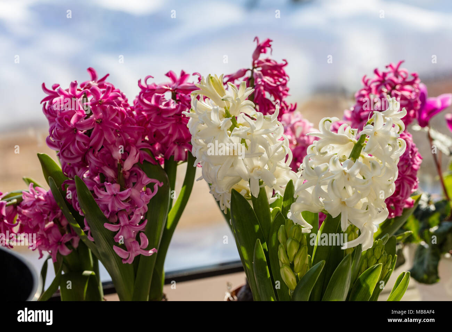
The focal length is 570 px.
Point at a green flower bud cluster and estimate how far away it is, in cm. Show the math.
Pixel: (292, 253)
Opposite edges: (289, 219), (294, 288)
Size in the image = √((294 - 289)² + (288 - 219)²) = 69 px
Real size ≈ 4.9 cm
Distance = focal length × real size / size in the image = 570 × 4.9 / 69 = 40.5 cm
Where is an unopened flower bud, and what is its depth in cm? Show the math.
Pixel: (301, 260)
Opposite edges: (298, 273), (304, 246)
Size in the image = √((304 - 298)² + (273 - 246)²) = 28 px
Real size ≈ 1.9 cm
Distance = focal length × real size / size in the image = 570 × 1.9 / 28 = 38.7 cm
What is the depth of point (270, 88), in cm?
49.7
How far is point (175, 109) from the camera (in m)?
0.46
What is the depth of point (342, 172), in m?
0.37
